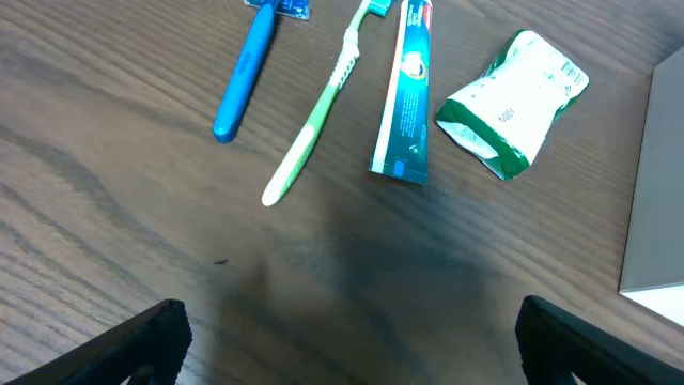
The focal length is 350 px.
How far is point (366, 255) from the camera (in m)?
0.18
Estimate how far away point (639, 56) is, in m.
0.26
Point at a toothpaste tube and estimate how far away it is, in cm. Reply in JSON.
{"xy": [400, 156], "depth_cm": 19.1}
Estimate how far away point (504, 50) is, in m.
0.21
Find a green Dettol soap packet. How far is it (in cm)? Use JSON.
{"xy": [497, 116], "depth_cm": 18.3}
